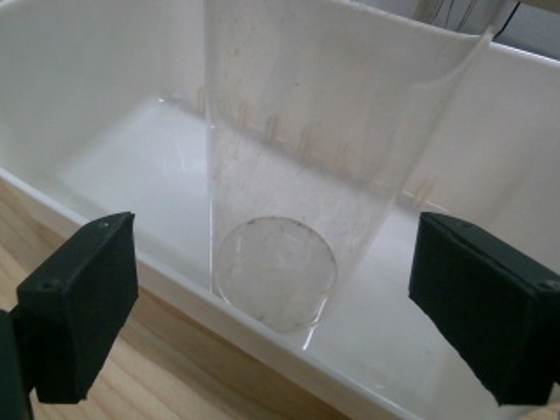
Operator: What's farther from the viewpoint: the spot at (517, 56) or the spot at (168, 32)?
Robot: Of the two, the spot at (517, 56) and the spot at (168, 32), the farther is the spot at (168, 32).
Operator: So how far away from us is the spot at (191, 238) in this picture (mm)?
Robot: Relative to the camera, the spot at (191, 238) sits at a depth of 196 mm.
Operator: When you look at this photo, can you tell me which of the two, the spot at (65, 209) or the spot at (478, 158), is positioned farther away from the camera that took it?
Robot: Seen from the camera, of the spot at (65, 209) and the spot at (478, 158) the further one is the spot at (478, 158).
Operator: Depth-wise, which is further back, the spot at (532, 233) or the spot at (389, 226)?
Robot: Comparing the spot at (389, 226) and the spot at (532, 233), the more distant object is the spot at (389, 226).
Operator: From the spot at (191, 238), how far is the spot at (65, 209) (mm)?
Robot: The estimated distance from the spot at (65, 209) to the spot at (191, 238) is 69 mm.
